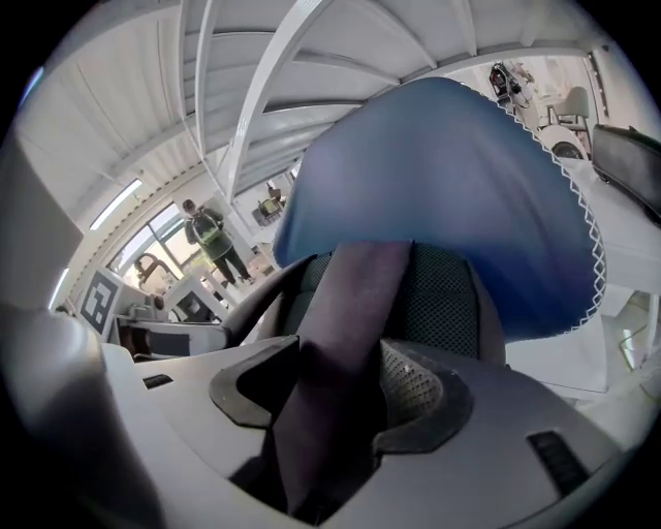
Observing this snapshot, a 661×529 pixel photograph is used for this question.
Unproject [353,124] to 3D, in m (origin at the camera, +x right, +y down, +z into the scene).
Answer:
(0.019, -0.180, 0.163)

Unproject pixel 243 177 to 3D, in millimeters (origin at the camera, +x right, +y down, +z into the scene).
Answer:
(-530, -478, 723)

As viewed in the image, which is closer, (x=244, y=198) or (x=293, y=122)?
(x=293, y=122)

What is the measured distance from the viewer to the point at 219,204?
303.2 cm

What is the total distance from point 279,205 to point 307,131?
12.604 ft

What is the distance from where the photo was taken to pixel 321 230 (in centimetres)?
24.7

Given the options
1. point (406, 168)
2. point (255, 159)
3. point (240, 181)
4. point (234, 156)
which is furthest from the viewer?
point (240, 181)

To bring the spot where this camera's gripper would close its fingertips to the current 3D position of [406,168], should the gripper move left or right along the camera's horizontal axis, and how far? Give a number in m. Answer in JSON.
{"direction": "right", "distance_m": 0.078}

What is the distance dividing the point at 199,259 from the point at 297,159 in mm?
4238

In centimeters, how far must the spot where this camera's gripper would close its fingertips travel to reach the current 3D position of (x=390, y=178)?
16.9

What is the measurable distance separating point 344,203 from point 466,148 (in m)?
0.154

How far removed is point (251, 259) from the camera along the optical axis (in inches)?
144.36

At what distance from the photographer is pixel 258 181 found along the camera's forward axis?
3.332 ft

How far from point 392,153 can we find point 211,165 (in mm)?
1424

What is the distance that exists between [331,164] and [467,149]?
0.170m

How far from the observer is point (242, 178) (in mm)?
727

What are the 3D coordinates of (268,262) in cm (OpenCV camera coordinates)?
(-115.4, -0.4, 241.4)

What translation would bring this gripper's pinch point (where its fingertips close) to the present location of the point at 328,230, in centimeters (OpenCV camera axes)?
(-0.8, -10.3, 12.9)

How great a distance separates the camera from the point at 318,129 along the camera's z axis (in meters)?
0.645

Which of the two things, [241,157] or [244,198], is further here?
[244,198]

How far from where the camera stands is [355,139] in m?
0.168

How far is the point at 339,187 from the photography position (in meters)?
0.205

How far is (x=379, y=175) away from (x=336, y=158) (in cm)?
7.5

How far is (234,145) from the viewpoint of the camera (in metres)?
0.390

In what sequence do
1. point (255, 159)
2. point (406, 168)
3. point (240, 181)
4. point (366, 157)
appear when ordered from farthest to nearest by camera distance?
point (240, 181), point (255, 159), point (366, 157), point (406, 168)

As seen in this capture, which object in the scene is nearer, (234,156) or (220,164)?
(234,156)
